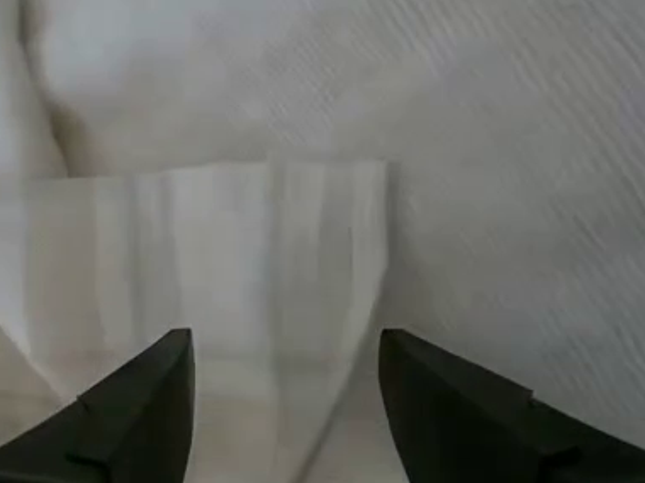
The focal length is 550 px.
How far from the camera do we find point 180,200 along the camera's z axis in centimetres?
14.7

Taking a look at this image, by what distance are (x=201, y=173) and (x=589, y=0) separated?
90mm

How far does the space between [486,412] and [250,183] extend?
0.080 meters

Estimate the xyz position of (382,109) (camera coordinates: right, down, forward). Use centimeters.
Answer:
(1.2, -2.7, 11.8)

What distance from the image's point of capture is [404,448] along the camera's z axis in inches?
4.05

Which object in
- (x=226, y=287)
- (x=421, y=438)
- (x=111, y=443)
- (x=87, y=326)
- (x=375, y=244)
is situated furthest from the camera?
(x=87, y=326)

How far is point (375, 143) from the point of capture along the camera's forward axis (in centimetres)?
11.9

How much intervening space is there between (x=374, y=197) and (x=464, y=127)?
0.022 m

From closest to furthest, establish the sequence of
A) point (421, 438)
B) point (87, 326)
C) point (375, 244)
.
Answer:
point (421, 438) < point (375, 244) < point (87, 326)

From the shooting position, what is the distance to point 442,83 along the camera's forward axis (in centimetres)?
11.2

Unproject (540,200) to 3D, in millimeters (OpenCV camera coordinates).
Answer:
(38, -7, 105)

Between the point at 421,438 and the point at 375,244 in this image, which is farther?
the point at 375,244

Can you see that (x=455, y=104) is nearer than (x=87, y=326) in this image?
Yes

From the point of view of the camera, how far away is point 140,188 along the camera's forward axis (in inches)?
6.03

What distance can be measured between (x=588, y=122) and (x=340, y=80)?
0.048 m

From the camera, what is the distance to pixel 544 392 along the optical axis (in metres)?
0.107

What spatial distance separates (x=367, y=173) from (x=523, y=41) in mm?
37

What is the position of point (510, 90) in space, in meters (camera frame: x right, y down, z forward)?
(0.033, -0.027, 0.106)

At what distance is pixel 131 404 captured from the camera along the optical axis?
0.069m

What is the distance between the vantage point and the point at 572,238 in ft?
0.340

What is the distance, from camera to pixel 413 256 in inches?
4.63

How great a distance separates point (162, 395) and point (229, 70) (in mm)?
88

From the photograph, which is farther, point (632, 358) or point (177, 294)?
point (177, 294)
